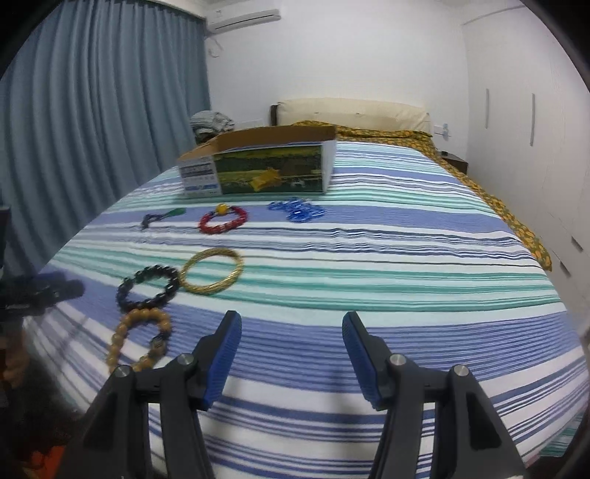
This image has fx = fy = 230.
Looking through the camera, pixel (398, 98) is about 182.7 cm away.
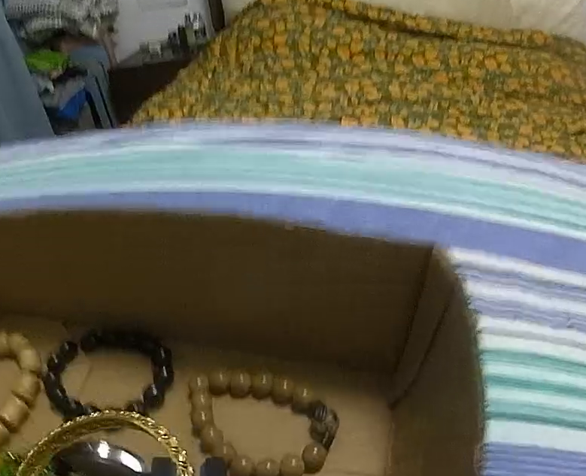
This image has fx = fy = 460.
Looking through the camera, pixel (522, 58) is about 161.1 cm away.
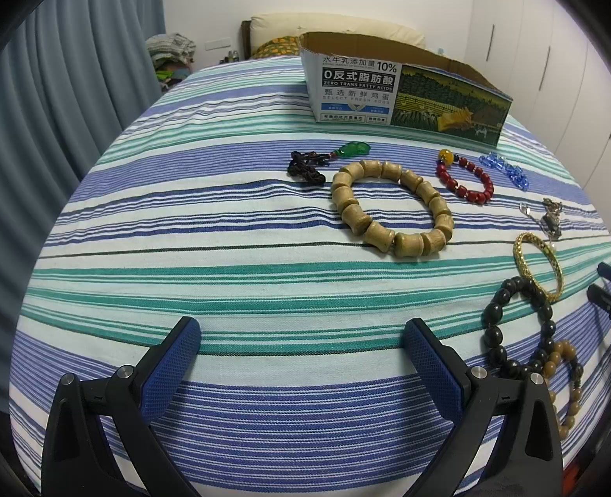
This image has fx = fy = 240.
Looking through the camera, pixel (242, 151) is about 20.0 cm away.
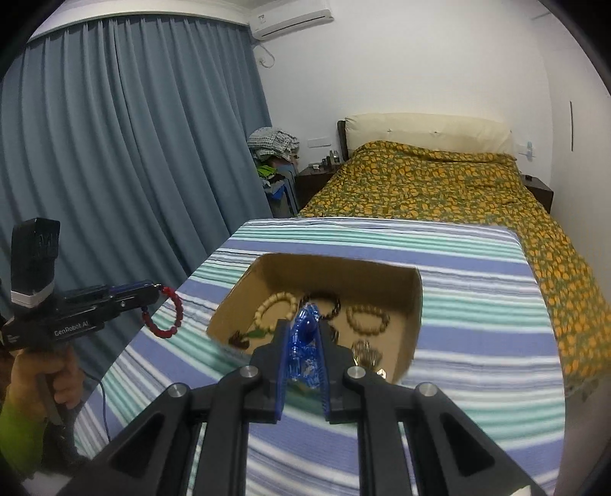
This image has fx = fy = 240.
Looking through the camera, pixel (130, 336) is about 112.8 cm away.
